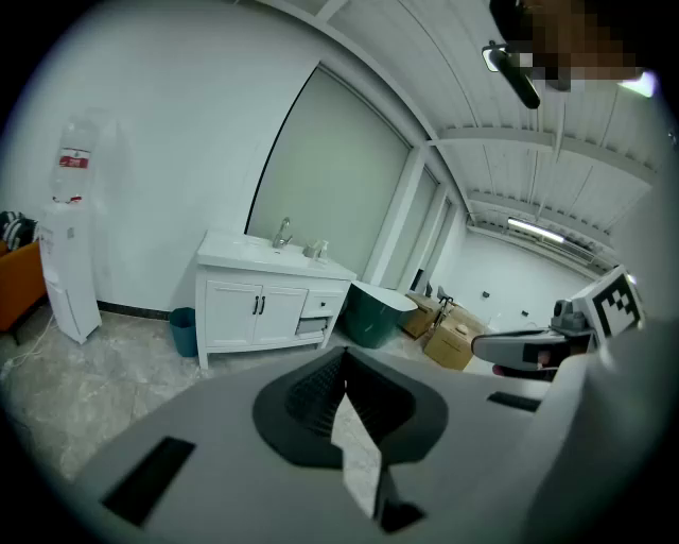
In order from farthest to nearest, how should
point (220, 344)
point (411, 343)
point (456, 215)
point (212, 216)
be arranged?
point (456, 215) > point (411, 343) > point (212, 216) > point (220, 344)

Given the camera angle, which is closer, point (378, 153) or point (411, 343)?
point (378, 153)

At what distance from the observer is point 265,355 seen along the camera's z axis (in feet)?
3.59

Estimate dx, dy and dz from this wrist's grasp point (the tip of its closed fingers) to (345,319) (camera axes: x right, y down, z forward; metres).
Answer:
(0.013, 0.473, 1.578)

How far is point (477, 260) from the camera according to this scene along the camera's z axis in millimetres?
3715

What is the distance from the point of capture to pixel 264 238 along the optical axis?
1294 millimetres

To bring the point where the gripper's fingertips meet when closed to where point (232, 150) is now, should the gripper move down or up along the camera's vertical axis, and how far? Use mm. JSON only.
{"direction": "up", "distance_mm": 864}

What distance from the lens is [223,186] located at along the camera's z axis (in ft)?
2.83

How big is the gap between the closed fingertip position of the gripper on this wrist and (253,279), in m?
0.83

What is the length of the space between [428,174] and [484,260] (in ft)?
10.10

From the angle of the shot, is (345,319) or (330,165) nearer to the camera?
(330,165)

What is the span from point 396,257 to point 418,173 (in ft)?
4.32

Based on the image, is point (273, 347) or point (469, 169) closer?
point (273, 347)

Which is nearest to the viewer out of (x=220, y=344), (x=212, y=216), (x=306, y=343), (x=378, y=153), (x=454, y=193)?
(x=220, y=344)

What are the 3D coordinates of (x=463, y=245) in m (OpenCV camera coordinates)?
(3.475, -0.717, 4.012)

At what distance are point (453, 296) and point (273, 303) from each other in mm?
4782

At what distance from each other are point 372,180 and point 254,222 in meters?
1.39

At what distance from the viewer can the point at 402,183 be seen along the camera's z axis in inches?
77.12

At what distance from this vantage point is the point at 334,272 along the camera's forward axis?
1.10 m

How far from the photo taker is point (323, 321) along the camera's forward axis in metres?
1.25

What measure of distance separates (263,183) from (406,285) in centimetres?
267.4

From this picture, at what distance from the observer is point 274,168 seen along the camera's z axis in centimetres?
112.2

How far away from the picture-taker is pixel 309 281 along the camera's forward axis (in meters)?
1.00

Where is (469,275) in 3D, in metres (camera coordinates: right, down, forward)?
(3.539, 0.144, 3.837)

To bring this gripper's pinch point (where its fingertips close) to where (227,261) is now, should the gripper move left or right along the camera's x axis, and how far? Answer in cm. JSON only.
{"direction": "left", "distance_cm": 54.0}

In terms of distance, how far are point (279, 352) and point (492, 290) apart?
5.03 meters

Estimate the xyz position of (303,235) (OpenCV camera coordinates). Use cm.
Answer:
(-38.1, -34.1, 150.4)
